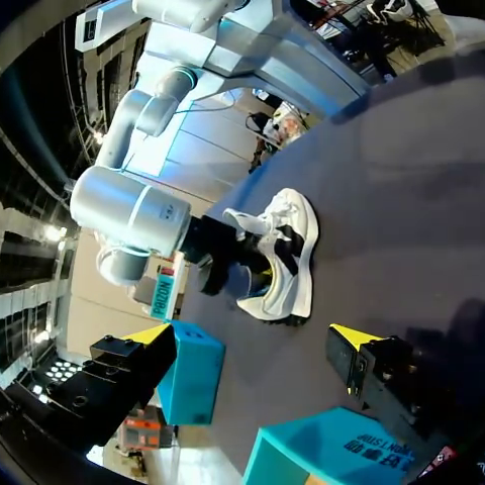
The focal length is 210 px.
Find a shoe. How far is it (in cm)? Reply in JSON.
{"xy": [286, 227], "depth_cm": 39.3}
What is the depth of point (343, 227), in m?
0.36
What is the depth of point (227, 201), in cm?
97.7
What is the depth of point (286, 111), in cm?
206.4
